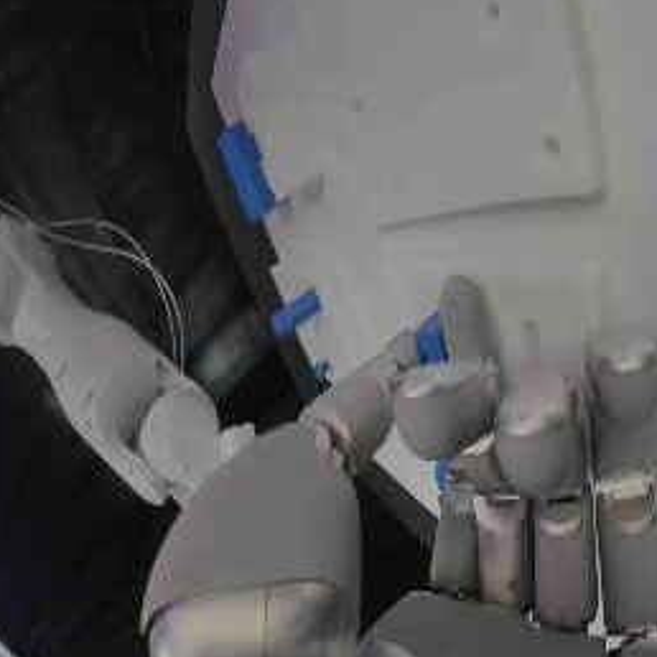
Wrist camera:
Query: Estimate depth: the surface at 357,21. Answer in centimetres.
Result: Roughly 11.4 cm from the viewpoint.
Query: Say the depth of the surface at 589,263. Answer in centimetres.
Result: Roughly 7.3 cm from the viewpoint.
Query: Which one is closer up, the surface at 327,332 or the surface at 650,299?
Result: The surface at 650,299.
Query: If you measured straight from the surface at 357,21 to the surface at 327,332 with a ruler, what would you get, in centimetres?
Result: Approximately 19.4 cm.
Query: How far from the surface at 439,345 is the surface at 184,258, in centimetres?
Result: Best guess: 111.5 cm.
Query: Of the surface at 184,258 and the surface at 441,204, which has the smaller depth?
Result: The surface at 441,204 sits closer.
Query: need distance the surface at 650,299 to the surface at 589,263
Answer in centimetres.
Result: About 2.0 cm.
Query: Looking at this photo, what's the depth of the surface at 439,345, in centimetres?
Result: The depth is 12.3 cm.
